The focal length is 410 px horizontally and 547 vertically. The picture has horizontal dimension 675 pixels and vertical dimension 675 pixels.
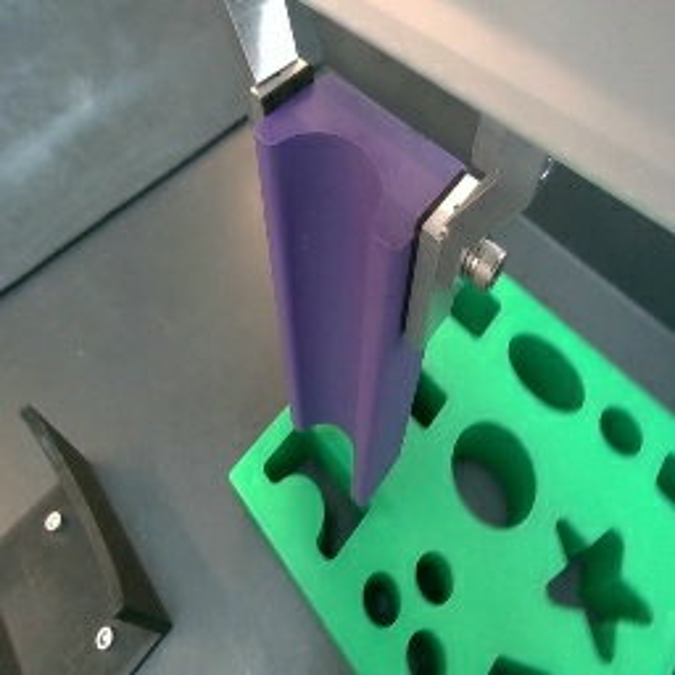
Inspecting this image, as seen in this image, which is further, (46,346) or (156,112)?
(156,112)

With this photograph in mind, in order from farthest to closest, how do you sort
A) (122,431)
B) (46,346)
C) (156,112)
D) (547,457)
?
(156,112), (46,346), (122,431), (547,457)

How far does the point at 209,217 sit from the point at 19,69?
190 millimetres

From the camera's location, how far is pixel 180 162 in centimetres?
44.6

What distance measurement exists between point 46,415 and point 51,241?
13.8 centimetres

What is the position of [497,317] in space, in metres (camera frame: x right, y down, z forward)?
(0.123, -0.011, 0.303)

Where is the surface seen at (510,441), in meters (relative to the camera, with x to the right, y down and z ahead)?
(0.119, 0.052, 0.271)

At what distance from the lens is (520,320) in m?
0.302

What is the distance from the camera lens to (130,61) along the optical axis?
41.7 centimetres

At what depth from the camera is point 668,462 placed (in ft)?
0.871

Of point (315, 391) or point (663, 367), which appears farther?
point (663, 367)

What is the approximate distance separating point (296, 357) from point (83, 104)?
0.357m

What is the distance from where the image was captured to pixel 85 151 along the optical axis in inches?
15.80

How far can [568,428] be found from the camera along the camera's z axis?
0.267 m

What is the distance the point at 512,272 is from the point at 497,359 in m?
0.125

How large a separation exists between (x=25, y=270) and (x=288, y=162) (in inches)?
14.65

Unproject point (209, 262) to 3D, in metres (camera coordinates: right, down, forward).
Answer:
(-0.115, -0.054, 0.393)

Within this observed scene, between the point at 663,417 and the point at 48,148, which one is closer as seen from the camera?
the point at 663,417

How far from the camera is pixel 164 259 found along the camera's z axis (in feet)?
1.295

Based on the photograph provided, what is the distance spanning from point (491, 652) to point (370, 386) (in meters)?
0.152

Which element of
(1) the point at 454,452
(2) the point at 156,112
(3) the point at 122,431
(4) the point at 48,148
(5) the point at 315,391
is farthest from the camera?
(2) the point at 156,112

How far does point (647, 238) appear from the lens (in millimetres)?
338

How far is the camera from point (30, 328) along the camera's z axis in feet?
1.190
